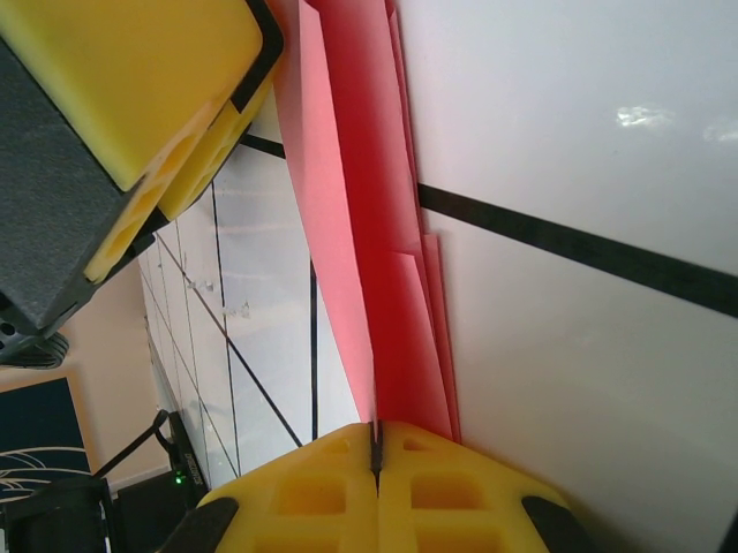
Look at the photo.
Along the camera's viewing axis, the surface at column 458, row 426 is 8.3 centimetres out.
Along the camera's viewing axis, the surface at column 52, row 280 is 8.5 centimetres out.
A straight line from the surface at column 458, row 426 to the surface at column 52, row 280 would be 8.0 centimetres long.
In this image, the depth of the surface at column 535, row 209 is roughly 6.1 centimetres.
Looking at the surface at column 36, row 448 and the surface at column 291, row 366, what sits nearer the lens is the surface at column 291, row 366.
